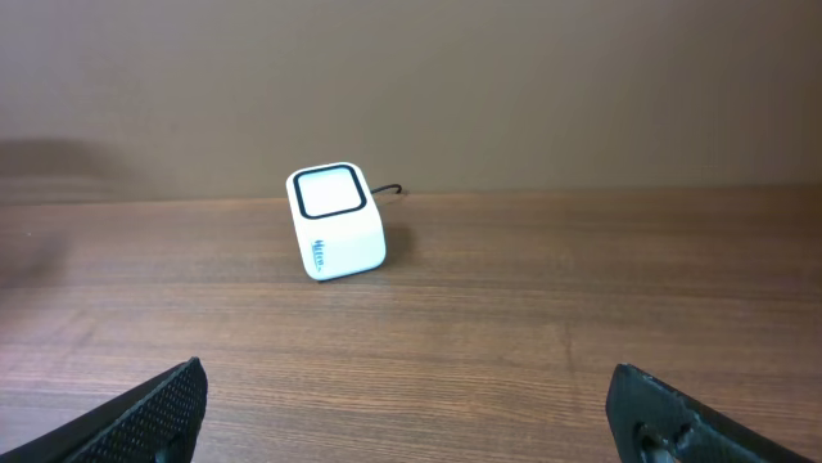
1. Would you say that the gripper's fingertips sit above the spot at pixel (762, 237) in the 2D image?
No.
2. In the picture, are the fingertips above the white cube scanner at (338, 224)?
No.
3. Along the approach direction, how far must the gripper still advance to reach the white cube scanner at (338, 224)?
Approximately 32.1 centimeters.
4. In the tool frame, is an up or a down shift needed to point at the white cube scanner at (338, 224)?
Down.
